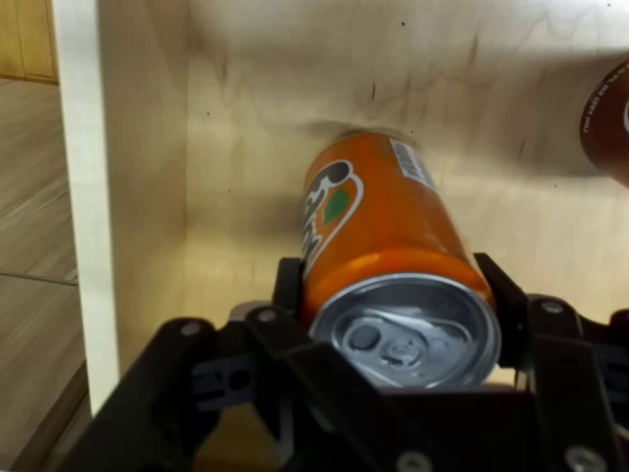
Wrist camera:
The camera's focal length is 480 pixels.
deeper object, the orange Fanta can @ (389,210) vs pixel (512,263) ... pixel (512,263)
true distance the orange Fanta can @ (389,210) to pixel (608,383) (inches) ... 3
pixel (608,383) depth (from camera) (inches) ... 5
